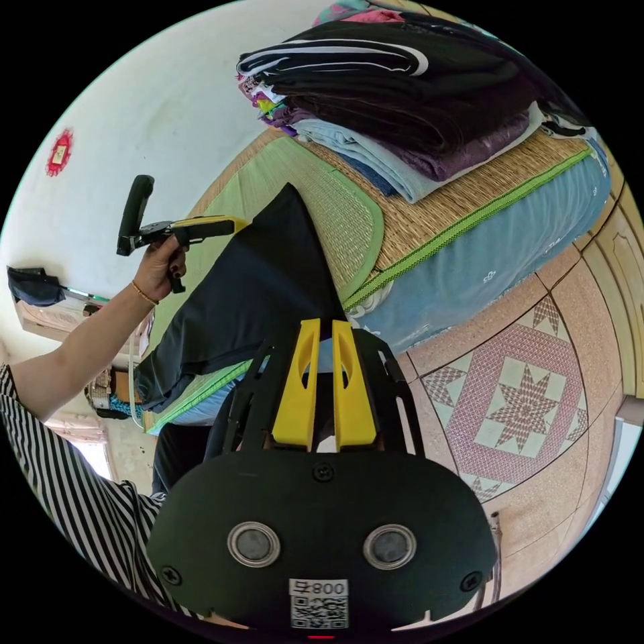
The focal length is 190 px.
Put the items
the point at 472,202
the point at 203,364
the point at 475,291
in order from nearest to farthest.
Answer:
the point at 472,202
the point at 475,291
the point at 203,364

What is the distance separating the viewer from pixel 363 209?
0.721ft

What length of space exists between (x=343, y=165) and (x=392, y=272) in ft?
0.844

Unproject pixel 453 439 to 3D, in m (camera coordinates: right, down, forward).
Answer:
(0.507, 0.435, 0.558)

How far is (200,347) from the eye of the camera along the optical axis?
1.177 feet

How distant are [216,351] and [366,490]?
36.4 centimetres

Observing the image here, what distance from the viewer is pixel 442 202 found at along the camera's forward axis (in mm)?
167

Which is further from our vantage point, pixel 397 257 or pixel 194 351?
pixel 194 351

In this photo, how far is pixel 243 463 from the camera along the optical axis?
0.045m

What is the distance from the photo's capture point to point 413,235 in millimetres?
181

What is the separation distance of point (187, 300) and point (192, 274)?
16.7cm

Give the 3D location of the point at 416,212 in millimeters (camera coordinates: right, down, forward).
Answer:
(110, -141, 184)

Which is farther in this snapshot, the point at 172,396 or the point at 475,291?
the point at 172,396

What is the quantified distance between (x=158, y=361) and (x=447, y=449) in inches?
45.34

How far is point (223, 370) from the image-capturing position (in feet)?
1.038

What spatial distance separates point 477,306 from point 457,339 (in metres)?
0.426

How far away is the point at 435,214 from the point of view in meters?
0.169

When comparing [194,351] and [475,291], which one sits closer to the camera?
[475,291]

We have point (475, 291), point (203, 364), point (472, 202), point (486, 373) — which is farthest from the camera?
point (486, 373)

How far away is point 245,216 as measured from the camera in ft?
1.296

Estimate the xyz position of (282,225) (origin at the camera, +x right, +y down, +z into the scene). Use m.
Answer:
(-0.073, -0.181, 0.291)

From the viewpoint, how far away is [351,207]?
23.1 centimetres

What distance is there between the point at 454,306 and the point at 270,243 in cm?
31.1
